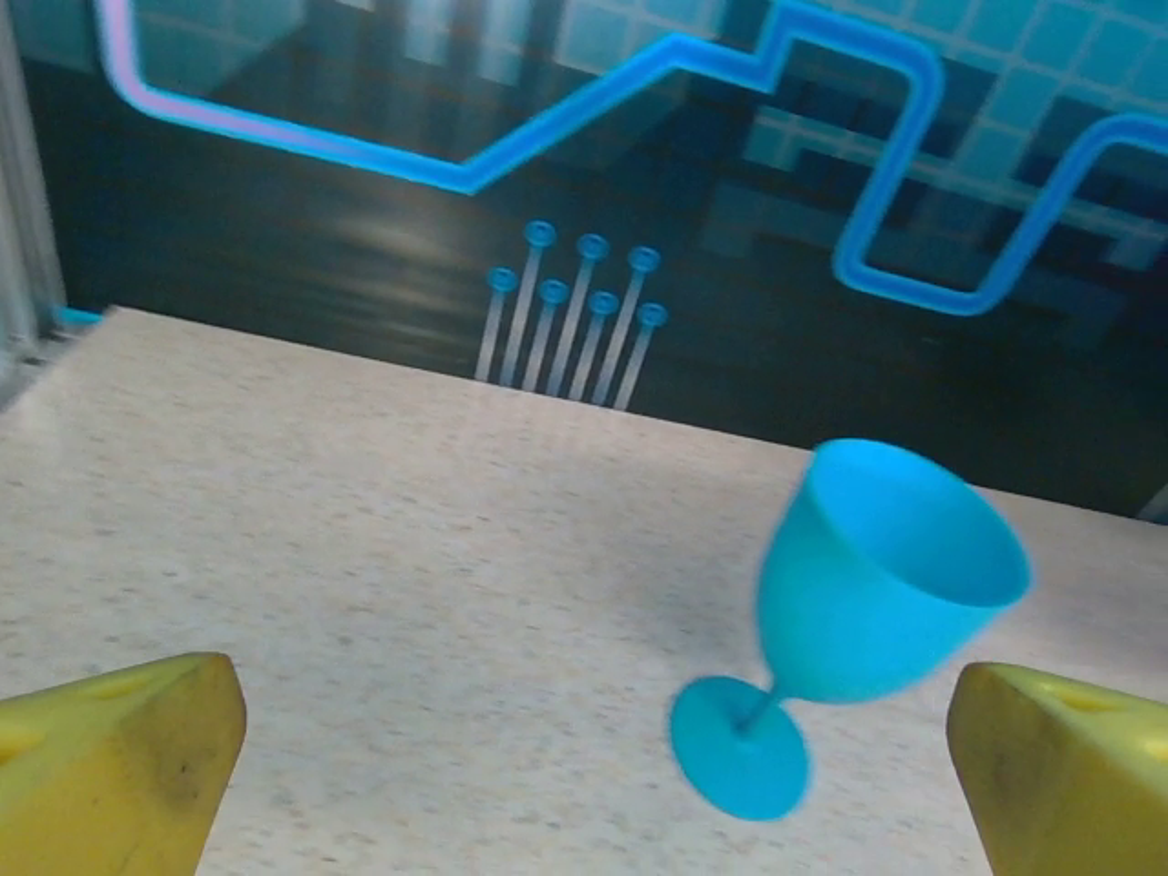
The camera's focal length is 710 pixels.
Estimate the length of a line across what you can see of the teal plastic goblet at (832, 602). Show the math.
Physical size ≈ 18.3 cm
Endpoints: (673, 750), (963, 482)
Size in pixels = √((963 - 673)² + (750 - 482)²) = 395 px
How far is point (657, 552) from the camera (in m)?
0.450
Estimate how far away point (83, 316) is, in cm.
50.6
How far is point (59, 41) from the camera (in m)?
0.411
